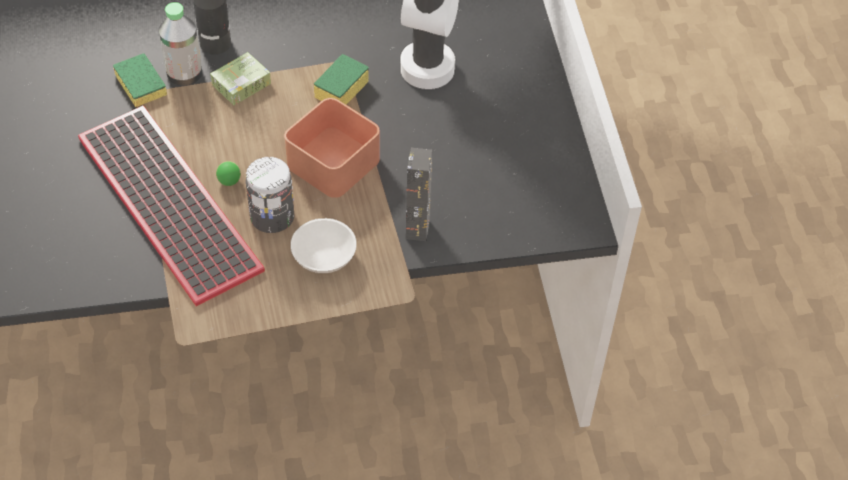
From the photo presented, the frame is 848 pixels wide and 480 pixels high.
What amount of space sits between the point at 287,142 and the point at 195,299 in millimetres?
325

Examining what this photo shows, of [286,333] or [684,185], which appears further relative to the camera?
[684,185]

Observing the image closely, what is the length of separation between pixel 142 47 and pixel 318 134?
0.406 metres

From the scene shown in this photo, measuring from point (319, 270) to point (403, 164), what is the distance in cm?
29.7

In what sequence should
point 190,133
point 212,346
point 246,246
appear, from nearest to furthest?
1. point 246,246
2. point 190,133
3. point 212,346

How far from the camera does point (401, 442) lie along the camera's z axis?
2.801 m

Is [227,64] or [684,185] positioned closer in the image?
[227,64]

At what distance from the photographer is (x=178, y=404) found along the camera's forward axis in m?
2.843

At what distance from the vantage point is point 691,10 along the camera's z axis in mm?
3589

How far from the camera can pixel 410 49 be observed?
2.581 meters

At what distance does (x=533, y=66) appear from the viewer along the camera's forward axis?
261.1 cm

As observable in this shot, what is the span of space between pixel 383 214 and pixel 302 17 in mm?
512

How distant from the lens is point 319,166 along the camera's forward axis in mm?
2359

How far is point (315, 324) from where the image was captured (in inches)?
116.93

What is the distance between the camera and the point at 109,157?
2426 mm

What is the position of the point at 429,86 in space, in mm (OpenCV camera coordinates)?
(10, -284, 2559)

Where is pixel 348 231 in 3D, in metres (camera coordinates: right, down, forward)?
(-0.127, -0.014, 2.320)

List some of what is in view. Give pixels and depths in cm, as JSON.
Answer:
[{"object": "bowl", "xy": [323, 245], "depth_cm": 233.6}, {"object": "jar", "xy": [270, 195], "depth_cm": 227.2}]
